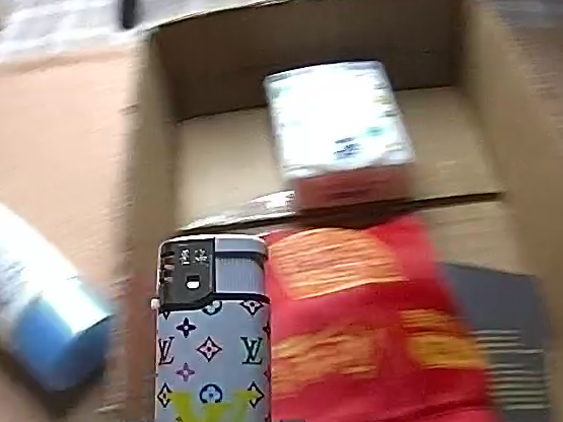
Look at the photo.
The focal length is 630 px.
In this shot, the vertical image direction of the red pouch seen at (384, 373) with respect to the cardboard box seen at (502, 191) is down.
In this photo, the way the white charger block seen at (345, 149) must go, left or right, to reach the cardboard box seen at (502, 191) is right.
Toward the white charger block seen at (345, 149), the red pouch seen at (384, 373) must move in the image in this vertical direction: up.
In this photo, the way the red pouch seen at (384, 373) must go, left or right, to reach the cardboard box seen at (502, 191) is right.
